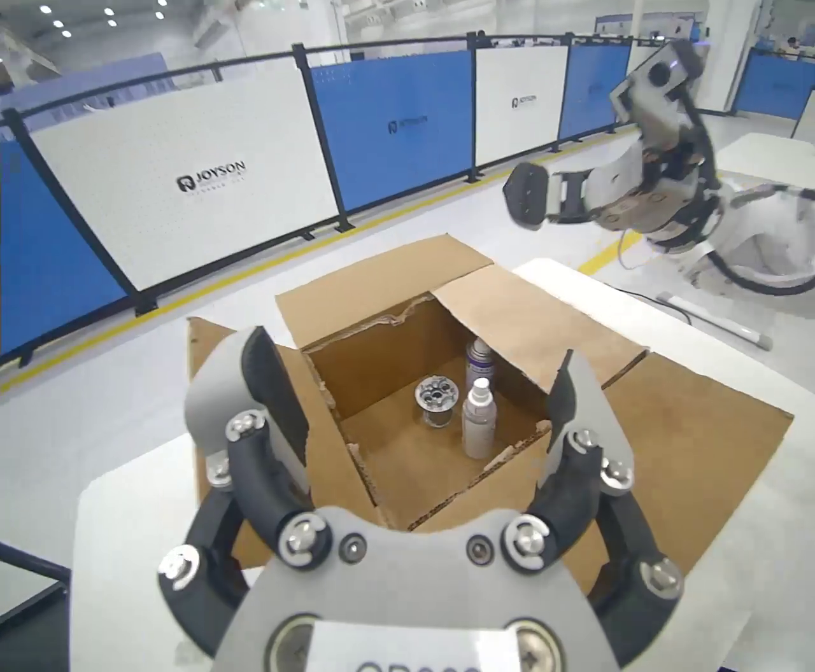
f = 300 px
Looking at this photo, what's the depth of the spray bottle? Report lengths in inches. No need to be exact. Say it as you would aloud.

Thirteen inches.

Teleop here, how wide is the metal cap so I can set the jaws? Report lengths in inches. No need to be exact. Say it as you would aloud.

Two inches.

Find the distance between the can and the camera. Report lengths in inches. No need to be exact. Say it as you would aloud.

Fifteen inches.

